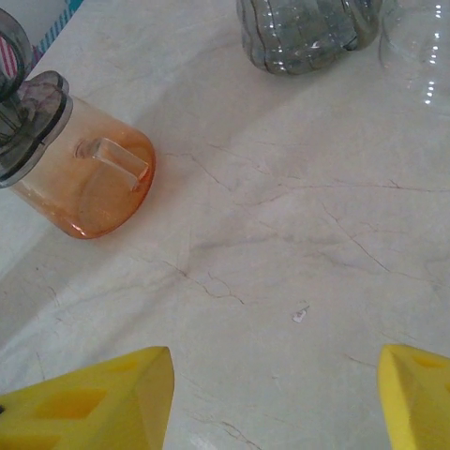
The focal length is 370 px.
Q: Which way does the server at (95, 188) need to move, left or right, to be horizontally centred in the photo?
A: right
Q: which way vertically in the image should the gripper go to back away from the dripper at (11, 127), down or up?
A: down
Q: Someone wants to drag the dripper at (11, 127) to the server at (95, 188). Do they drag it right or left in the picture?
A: right
